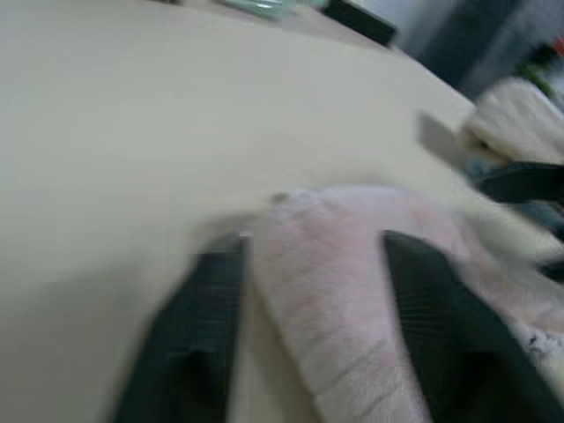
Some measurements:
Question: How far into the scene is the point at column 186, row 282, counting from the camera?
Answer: 8 cm

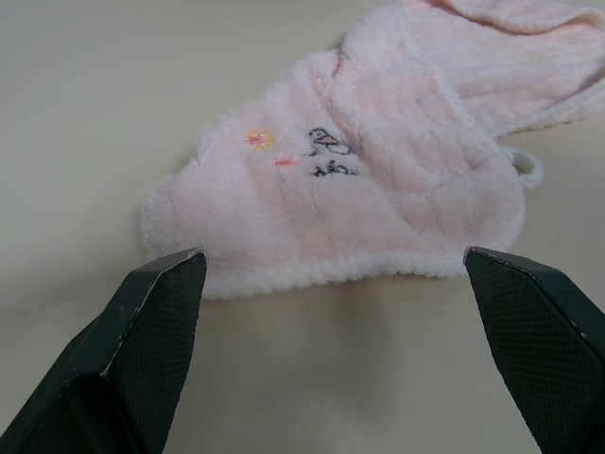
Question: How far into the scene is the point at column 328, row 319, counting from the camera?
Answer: 13 cm

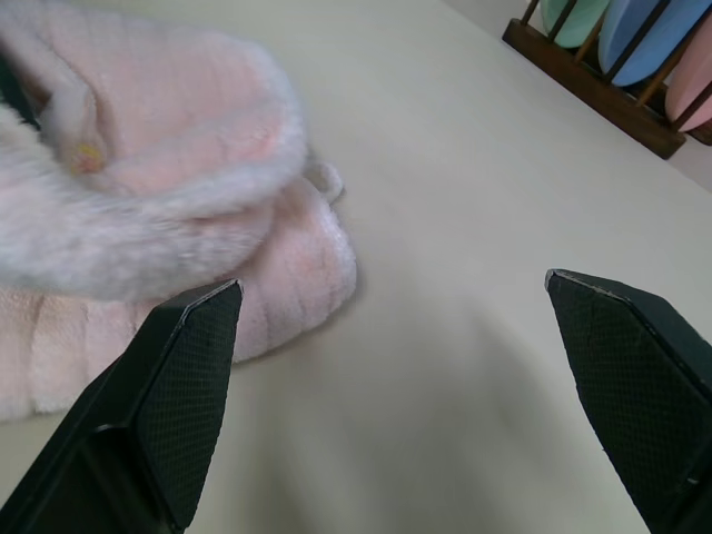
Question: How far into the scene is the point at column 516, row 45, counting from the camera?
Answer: 44 cm

